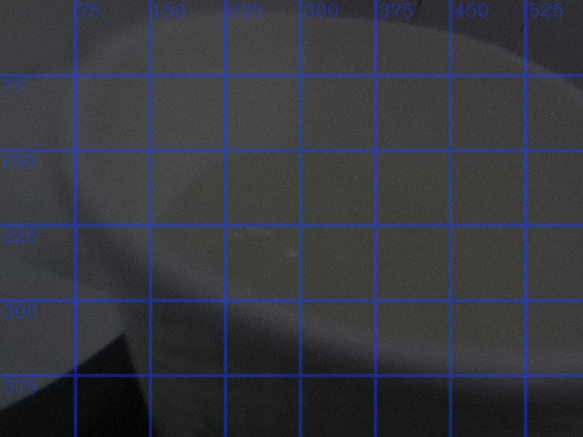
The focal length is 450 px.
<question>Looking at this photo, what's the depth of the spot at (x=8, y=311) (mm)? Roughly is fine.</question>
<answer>239 mm, roughly.</answer>
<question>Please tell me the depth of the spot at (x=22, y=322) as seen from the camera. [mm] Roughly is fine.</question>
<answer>I'd estimate 236 mm.</answer>
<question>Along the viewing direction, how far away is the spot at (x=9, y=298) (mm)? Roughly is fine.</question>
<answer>Somewhere near 247 mm.</answer>
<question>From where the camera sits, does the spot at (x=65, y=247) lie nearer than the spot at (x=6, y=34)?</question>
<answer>Yes.</answer>
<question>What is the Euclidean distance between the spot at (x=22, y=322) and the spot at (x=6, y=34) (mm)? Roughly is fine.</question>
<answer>About 346 mm.</answer>
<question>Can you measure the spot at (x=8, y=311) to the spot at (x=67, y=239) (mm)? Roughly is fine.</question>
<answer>Estimated: 65 mm.</answer>
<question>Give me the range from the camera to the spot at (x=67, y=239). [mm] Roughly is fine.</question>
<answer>295 mm, roughly.</answer>
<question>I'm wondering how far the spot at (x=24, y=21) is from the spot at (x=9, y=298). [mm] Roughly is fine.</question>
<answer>347 mm or so.</answer>
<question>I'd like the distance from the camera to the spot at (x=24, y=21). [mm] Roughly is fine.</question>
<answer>I'd estimate 466 mm.</answer>
